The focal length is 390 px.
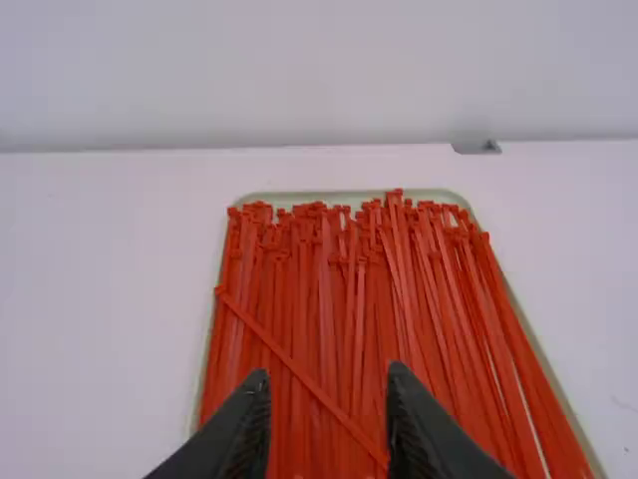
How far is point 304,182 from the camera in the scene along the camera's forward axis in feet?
1.570

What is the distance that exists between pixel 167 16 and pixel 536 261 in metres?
0.487

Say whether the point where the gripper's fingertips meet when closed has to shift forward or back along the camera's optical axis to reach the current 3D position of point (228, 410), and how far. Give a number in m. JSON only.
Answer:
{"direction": "back", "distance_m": 0.025}

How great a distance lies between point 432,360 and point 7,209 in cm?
47.5

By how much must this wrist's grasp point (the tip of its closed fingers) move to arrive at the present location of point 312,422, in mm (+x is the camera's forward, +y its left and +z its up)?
(168, 11, -87)

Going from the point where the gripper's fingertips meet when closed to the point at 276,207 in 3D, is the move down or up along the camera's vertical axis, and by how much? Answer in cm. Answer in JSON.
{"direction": "up", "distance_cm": 7.5}

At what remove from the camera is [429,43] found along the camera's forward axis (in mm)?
486

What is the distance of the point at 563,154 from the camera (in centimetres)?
54.0

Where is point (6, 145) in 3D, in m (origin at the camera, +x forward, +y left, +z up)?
(0.535, 0.446, 0.136)

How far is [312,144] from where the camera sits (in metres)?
0.566

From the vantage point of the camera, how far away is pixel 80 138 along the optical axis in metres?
0.536

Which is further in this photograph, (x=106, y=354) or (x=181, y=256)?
(x=181, y=256)

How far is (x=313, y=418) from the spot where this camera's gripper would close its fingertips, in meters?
0.190

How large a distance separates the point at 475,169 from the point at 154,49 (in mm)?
429

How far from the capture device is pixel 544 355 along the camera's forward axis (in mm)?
306

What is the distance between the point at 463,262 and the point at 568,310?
9.9cm

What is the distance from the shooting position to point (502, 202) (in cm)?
45.7

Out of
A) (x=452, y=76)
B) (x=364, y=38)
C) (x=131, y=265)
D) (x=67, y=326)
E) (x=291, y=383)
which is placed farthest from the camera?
(x=452, y=76)

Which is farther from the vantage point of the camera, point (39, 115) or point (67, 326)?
point (39, 115)

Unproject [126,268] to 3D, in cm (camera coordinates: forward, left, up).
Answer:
(36.8, 19.2, -2.4)

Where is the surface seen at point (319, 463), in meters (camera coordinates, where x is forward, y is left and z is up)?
(0.244, 0.005, -0.139)

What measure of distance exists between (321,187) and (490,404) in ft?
0.971

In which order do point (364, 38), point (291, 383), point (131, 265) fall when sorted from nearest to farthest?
point (291, 383) < point (131, 265) < point (364, 38)

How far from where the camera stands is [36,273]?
1.184 ft

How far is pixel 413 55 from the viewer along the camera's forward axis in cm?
49.4

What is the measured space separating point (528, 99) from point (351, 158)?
0.266m

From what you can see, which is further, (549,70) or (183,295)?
(549,70)
